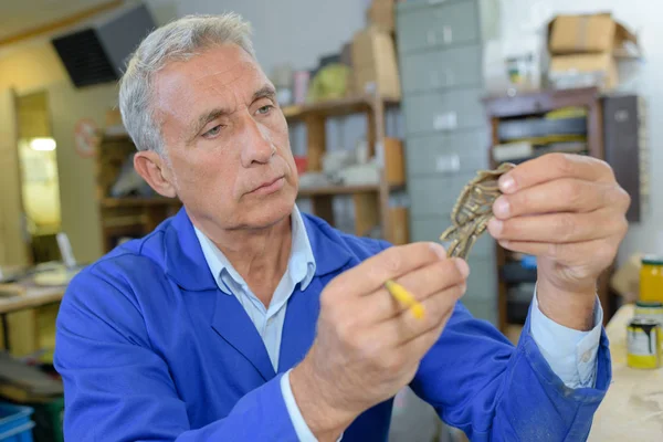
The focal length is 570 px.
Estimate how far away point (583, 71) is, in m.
3.072
